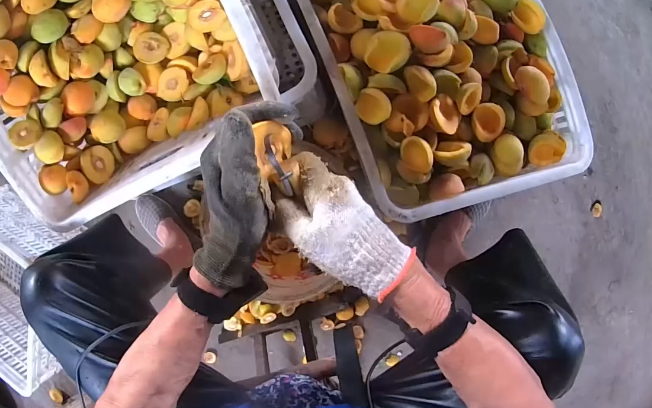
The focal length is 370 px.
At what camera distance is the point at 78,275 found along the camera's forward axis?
14.22 inches

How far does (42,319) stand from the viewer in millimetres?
321

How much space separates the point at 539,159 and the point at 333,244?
0.422 metres

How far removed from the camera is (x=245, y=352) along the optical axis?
0.742 meters

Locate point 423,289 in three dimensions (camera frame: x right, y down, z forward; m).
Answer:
(0.079, 0.066, 0.279)

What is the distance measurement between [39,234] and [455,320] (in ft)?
2.753

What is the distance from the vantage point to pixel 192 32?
40.4 centimetres

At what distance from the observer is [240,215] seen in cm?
26.9

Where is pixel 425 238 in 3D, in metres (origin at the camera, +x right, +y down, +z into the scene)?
(0.202, 0.065, 0.718)

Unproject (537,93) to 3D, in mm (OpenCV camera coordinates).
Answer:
(307, -164, 444)

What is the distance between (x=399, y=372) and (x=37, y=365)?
0.731 metres

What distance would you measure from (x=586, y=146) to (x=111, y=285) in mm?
688

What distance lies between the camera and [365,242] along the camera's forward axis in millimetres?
278

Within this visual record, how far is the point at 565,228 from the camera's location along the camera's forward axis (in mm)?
717

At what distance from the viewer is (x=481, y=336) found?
27.6cm

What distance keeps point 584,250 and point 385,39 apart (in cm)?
68.8

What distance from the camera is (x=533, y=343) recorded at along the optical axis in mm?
317
